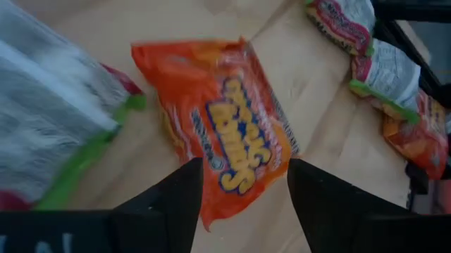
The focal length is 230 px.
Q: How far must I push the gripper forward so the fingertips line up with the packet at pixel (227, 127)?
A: Estimated 6.5 centimeters.
